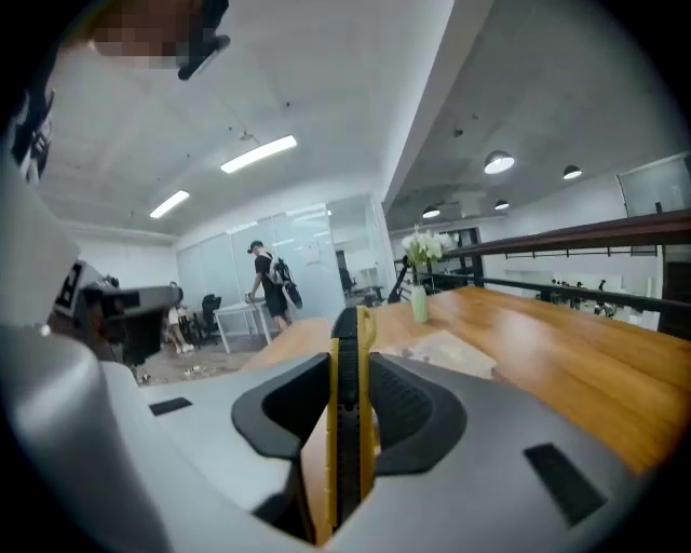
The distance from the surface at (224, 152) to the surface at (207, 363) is 382 centimetres.
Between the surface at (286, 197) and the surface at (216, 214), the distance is 195 centimetres.
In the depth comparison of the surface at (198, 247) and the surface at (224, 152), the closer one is the surface at (224, 152).
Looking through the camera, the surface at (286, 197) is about 314 centimetres away.
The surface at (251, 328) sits 335 centimetres from the camera.
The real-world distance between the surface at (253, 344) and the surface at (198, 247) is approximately 293 centimetres.
